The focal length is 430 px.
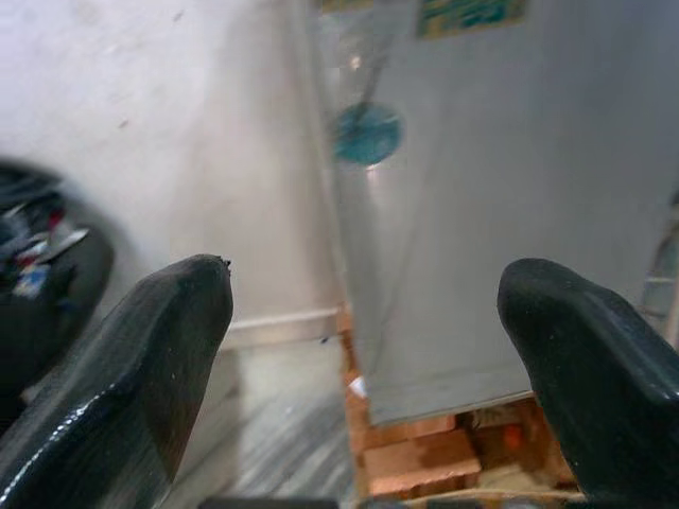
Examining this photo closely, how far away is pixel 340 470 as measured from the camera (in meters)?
0.90

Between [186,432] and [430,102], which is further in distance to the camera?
[430,102]

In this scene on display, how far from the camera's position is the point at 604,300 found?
2.89 inches

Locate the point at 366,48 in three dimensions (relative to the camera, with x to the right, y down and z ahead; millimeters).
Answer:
(23, -199, 419)

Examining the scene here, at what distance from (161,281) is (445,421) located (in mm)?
874

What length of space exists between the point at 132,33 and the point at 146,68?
6.3 centimetres

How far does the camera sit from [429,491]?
804mm

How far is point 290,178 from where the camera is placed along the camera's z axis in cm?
98.6

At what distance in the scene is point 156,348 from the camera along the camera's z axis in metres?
0.07

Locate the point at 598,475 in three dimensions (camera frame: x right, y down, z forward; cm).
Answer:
(4.2, 3.6, 7.0)

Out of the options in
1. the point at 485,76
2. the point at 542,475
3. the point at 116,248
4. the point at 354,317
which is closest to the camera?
the point at 485,76

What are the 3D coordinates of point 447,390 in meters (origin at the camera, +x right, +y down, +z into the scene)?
(0.171, 0.223, 0.707)

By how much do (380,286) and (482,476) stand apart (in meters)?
0.50

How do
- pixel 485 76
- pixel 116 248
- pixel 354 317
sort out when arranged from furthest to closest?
pixel 116 248, pixel 354 317, pixel 485 76

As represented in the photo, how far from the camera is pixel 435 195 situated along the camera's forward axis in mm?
515

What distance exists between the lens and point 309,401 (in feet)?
3.44

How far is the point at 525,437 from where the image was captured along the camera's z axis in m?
0.87

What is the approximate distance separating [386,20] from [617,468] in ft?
1.40

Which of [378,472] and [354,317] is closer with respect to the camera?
[354,317]

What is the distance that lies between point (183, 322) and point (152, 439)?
18mm

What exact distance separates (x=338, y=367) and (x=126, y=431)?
3.586 ft

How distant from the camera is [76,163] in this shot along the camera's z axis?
93.0 cm

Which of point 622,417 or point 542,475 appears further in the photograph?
point 542,475
